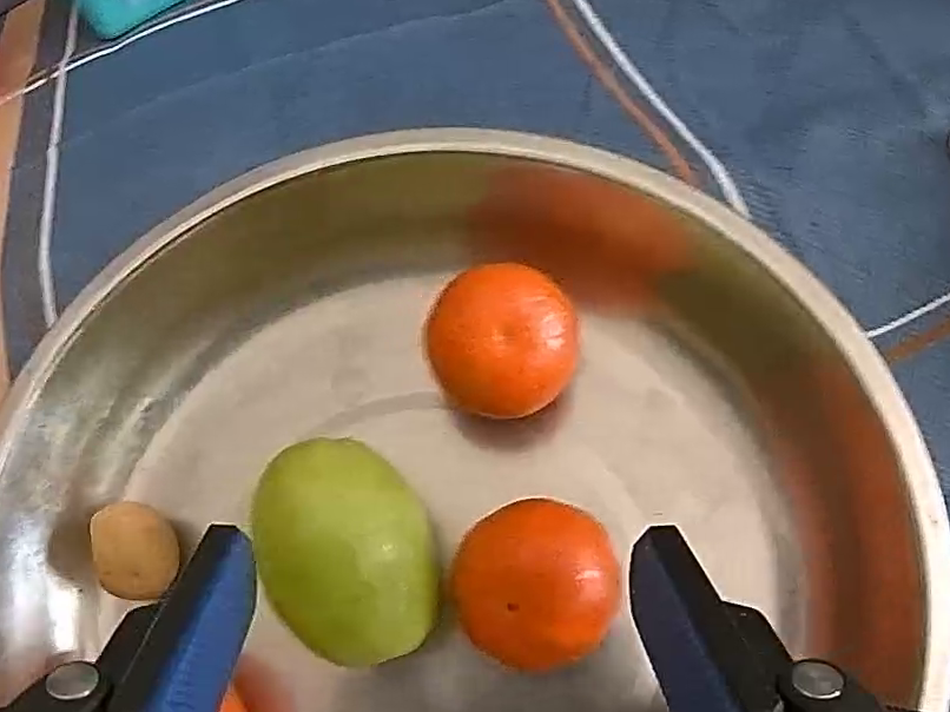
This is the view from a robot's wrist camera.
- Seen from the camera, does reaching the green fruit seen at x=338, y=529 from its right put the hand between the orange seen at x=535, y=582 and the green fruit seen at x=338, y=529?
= yes
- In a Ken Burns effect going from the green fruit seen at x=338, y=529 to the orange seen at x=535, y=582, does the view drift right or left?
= right
